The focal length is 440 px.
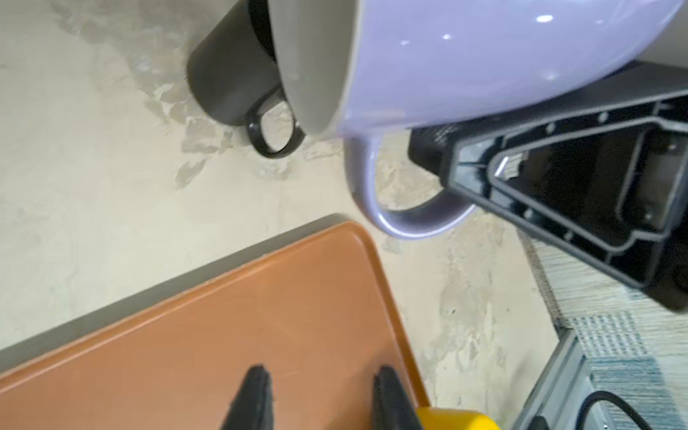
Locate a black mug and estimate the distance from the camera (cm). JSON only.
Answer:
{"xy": [233, 67], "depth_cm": 32.6}

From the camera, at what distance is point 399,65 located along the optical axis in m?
0.083

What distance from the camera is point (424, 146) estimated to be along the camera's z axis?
0.132 metres

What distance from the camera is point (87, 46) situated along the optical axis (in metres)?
0.315

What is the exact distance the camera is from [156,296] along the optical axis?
31.8cm

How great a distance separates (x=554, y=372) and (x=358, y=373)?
41.3cm

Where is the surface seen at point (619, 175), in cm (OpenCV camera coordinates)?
(8.9, -1.3, 14.4)

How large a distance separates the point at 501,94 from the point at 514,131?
0.095 feet

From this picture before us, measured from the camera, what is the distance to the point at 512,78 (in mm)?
99

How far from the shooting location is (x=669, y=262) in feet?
0.472

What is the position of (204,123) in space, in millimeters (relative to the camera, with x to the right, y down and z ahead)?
(-121, -75, 371)

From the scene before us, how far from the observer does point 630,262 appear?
5.95 inches

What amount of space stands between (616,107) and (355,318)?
13.40 inches

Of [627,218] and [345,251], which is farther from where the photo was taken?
[345,251]

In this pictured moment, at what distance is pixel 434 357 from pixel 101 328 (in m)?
0.346

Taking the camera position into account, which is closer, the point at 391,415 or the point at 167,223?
the point at 391,415

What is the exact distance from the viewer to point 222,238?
0.362 metres

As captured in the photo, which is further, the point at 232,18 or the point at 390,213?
the point at 232,18
